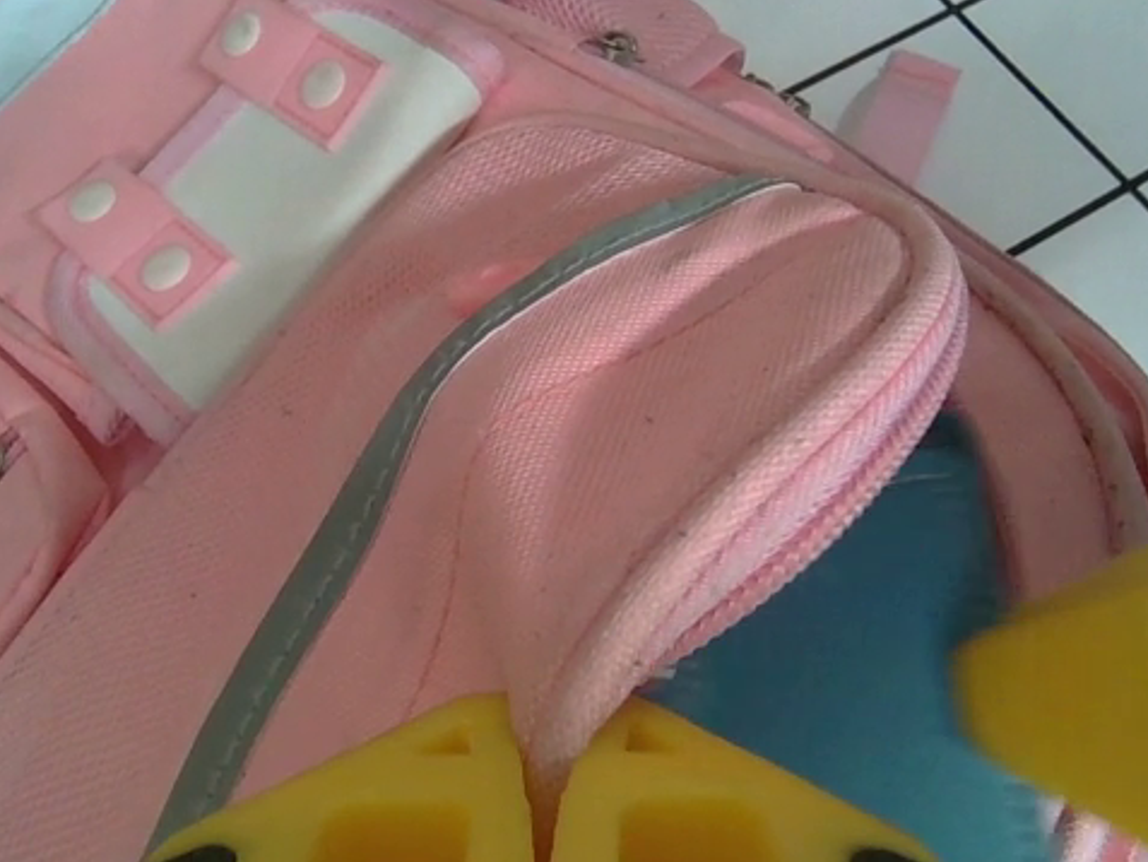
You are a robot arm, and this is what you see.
> Which side of the pink buckle seen at <285, 63>, right or left as the camera sees it, would you poke so that it slides farther from the pink strap seen at <896, 119>?
right
> Rotate the picture 270 degrees clockwise. Does the pink buckle seen at <285, 63> end up above or below the pink strap seen at <896, 119>?
below
> If this scene were split into depth-ordered layers for compositing, would the layer for the pink buckle seen at <285, 63> sit above the layer for the pink strap seen at <896, 119>?
yes
> Comparing closeness to the camera, which of these claims is accurate: the pink buckle seen at <285, 63> is nearer or the pink strap seen at <896, 119> is nearer?
the pink buckle is nearer
